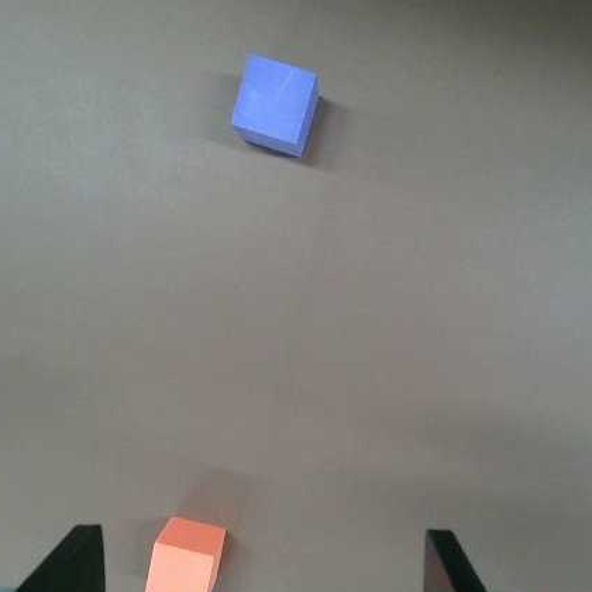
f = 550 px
### In a swap of the small light sky-blue foam cube seen at (278, 92) and the orange block seen at (186, 550), is the small light sky-blue foam cube seen at (278, 92)'s trip across the image toward the right or left?
left

### If this photo were rotated a quarter turn counterclockwise, would the orange block seen at (186, 550) end up below or above the small light sky-blue foam cube seen at (278, 92)?
below

